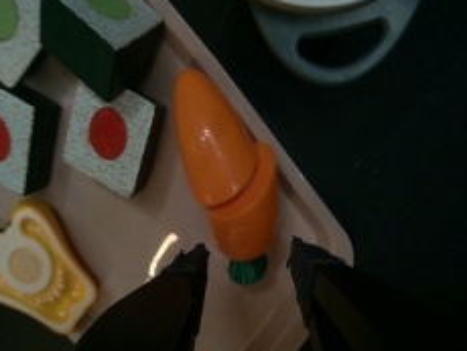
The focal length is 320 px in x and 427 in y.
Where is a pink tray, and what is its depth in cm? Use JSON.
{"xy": [246, 337], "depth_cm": 19.6}
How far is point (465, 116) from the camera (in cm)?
15.6
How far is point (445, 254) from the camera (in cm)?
17.1
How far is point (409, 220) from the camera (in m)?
0.170
